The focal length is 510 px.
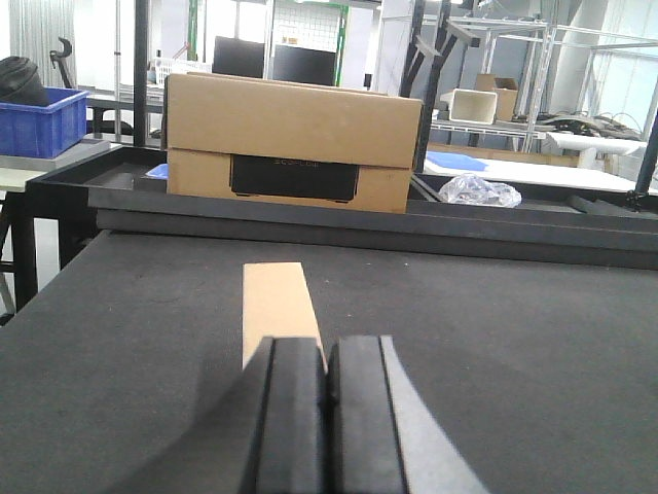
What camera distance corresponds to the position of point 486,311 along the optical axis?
2.636 ft

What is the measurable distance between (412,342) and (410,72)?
1.461m

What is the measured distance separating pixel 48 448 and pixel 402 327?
0.449 metres

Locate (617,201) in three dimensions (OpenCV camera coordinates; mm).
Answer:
(1215, -108, 2112)

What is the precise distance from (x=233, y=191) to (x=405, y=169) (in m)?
0.340

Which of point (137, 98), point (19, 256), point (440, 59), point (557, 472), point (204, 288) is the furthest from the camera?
point (137, 98)

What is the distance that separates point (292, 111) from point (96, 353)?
543 mm

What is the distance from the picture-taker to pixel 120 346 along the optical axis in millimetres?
599

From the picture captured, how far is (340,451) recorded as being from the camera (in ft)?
0.259

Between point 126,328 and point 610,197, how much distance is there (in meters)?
2.090

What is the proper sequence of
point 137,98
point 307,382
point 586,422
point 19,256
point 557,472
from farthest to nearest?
point 137,98 > point 19,256 > point 586,422 > point 557,472 > point 307,382

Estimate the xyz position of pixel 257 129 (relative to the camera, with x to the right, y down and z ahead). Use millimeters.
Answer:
(-117, -181, 937)

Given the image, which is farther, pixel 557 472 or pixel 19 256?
pixel 19 256

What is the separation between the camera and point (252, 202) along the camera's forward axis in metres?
0.951

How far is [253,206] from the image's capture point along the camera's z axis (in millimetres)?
954

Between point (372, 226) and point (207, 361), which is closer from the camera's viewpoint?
point (207, 361)

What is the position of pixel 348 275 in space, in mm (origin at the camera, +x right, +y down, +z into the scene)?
(47, 83, 876)

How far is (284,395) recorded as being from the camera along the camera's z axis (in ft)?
0.298

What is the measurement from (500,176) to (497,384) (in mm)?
1798

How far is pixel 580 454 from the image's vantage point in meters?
0.506

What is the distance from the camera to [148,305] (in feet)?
2.294

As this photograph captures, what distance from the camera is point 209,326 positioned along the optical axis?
0.660 m

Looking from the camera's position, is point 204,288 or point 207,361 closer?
point 207,361
